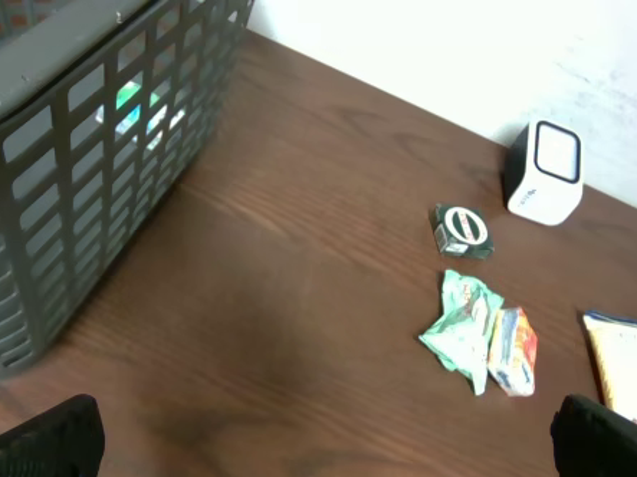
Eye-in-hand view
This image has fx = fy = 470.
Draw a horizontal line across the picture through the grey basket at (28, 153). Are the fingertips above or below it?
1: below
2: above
1: below

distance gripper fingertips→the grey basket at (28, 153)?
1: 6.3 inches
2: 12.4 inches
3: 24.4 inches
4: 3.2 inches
1: 6.3 inches

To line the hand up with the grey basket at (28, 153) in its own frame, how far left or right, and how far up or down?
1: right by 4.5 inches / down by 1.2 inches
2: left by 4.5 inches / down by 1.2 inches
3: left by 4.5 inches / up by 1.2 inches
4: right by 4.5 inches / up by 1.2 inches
3: left by 4.5 inches / up by 1.2 inches

